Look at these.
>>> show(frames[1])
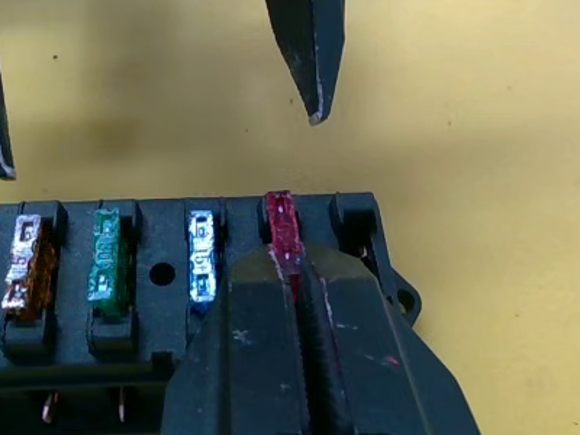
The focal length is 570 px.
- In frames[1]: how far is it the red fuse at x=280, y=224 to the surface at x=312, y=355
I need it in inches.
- roughly 1.9 inches
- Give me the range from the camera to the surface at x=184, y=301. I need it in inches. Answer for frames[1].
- roughly 4.7 inches
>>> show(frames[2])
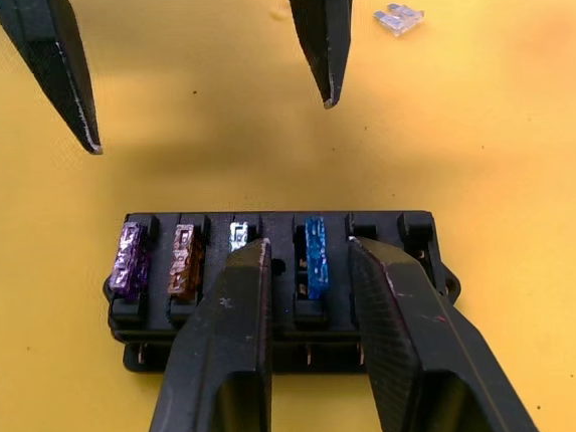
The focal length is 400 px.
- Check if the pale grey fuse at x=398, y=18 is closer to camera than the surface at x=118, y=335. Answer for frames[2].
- no
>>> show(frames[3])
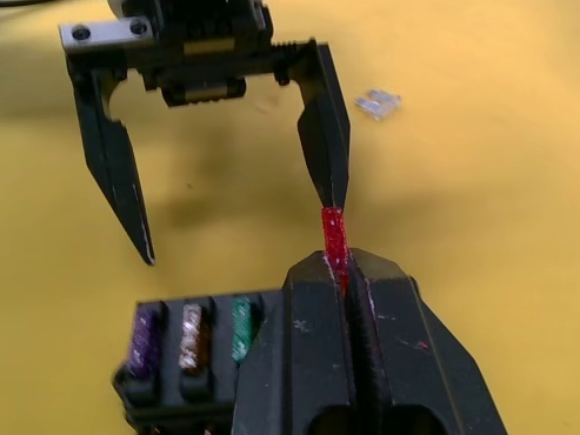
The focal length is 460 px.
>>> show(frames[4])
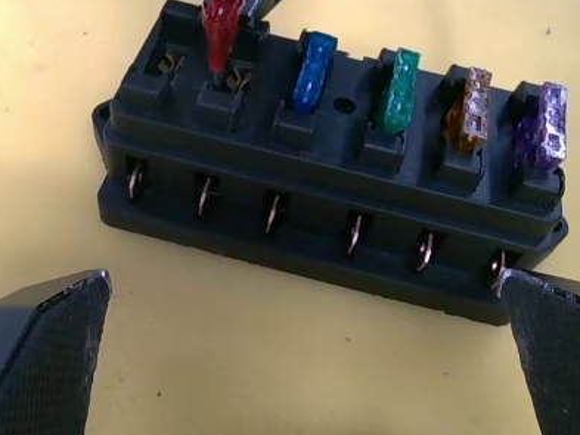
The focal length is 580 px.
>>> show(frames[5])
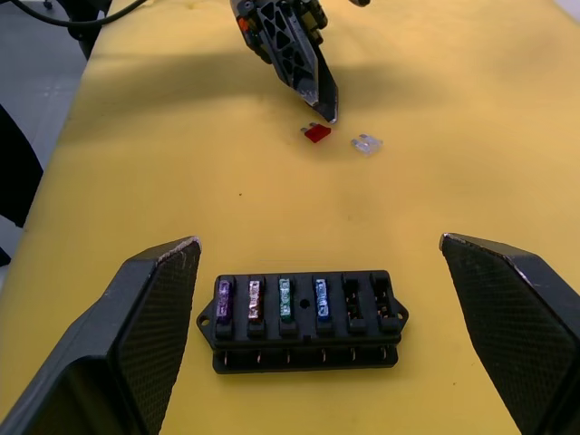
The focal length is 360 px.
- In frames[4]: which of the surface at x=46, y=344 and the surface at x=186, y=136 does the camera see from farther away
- the surface at x=186, y=136
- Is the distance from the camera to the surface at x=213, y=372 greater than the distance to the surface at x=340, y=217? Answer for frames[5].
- no
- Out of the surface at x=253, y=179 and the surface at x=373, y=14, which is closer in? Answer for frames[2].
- the surface at x=253, y=179
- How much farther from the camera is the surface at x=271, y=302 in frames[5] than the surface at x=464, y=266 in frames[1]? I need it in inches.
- 1.2 inches
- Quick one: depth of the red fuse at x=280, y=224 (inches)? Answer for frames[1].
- roughly 4.6 inches
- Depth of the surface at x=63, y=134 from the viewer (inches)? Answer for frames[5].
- roughly 11.8 inches
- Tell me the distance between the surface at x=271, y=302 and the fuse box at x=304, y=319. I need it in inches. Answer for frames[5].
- roughly 0.8 inches
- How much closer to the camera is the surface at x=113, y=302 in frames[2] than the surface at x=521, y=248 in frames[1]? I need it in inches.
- 2.1 inches
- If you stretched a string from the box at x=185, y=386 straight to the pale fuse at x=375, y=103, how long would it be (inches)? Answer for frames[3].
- roughly 7.3 inches
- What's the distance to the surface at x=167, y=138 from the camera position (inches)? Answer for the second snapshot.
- roughly 6.5 inches
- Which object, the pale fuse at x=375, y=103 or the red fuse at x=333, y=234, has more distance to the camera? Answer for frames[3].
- the pale fuse
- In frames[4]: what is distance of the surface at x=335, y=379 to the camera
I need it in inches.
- roughly 4.8 inches
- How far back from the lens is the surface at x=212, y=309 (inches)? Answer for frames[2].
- roughly 2.7 inches
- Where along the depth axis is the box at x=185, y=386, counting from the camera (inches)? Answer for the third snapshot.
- roughly 5.8 inches
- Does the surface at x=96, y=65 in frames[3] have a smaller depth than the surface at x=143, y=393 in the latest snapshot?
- no
